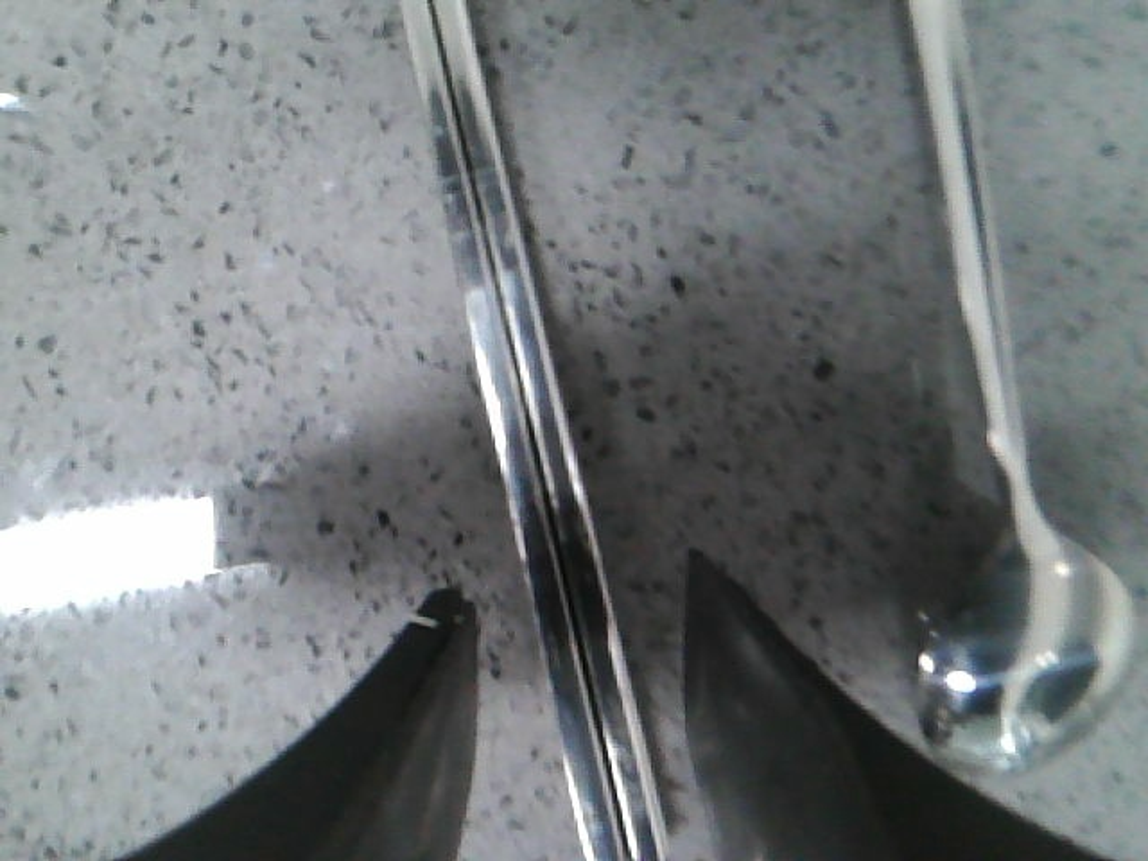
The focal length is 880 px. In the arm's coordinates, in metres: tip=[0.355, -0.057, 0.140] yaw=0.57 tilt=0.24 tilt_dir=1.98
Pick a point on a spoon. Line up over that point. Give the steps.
Spoon: at (1023, 668)
Going straight down, the gripper lands at: (582, 587)
Error right in the picture ≈ 0.073 m
Error up in the picture ≈ -0.017 m
Picture right, in the arm's axes = (cos(yaw), sin(yaw)) = (cos(0.57), sin(0.57)) = (0.842, 0.540)
Picture up, in the arm's axes = (-sin(yaw), cos(yaw)) = (-0.540, 0.842)
Move = error right * picture right + error up * picture up = 0.073 * (0.842, 0.540) + (-0.017) * (-0.540, 0.842) = (0.071, 0.025) m
New position = tip + move = (0.355, -0.057) + (0.071, 0.025) = (0.426, -0.032) m
Length of the move = sqrt(0.071^2 + 0.025^2) = 0.075 m
Lined up to begin with (within 0.02 m)? 0.075 >= 0.02, so no
